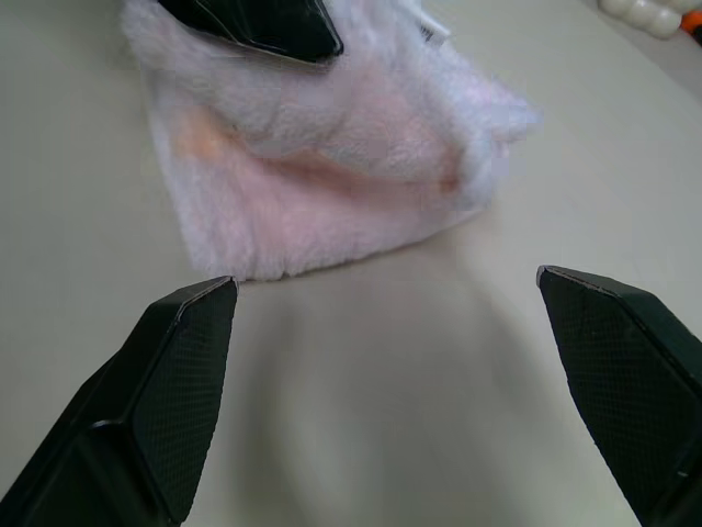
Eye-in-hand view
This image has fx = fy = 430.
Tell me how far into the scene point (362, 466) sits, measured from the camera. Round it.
Around 0.13 meters.
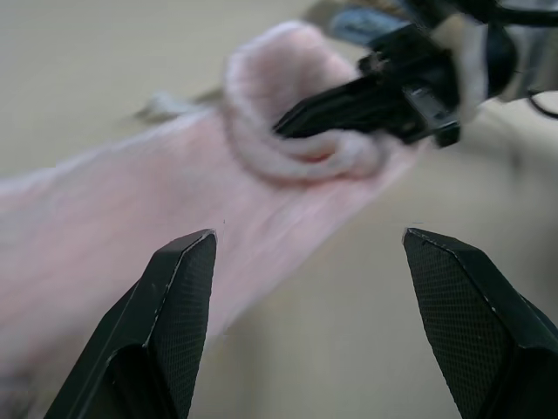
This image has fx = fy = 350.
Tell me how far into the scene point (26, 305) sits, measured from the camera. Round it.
Around 0.13 meters.
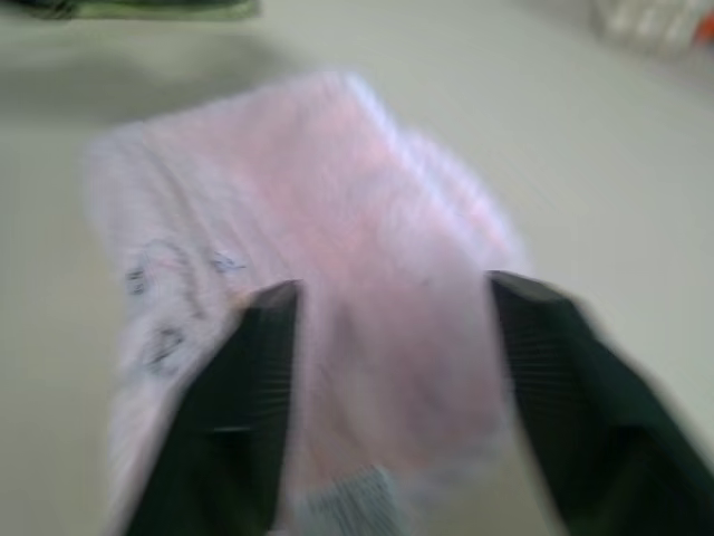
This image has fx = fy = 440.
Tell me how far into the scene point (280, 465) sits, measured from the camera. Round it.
Around 0.08 meters.
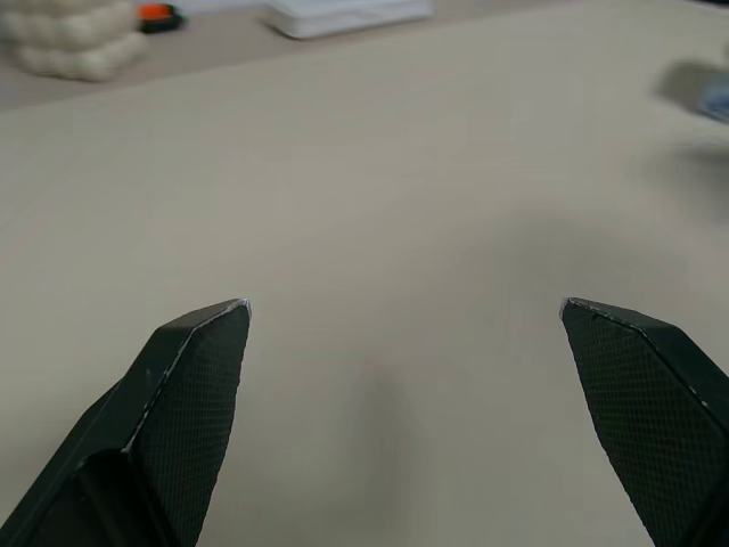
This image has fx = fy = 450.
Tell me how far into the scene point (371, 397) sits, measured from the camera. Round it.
Around 0.15 meters.
